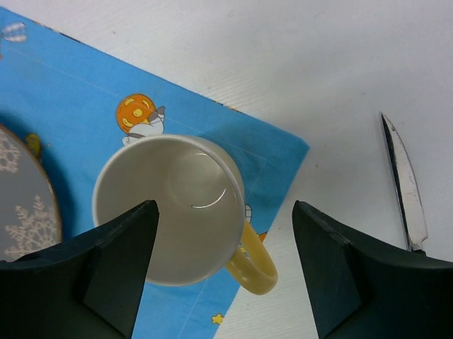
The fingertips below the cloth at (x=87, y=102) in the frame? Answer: Yep.
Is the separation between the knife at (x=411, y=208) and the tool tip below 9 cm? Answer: nope
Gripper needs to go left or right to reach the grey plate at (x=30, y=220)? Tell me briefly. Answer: The grey plate at (x=30, y=220)? left.
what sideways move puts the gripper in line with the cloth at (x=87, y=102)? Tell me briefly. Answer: Close to 11.8 cm left.
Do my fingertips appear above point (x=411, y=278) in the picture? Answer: Yep.
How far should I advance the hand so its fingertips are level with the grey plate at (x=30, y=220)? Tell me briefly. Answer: The grey plate at (x=30, y=220) is 4.3 cm ahead.
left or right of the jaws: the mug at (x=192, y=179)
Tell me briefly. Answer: The mug at (x=192, y=179)? left.
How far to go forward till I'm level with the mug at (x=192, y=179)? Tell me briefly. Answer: 6.7 cm in the pointing direction.
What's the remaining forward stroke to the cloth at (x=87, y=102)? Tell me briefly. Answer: About 11.6 cm.
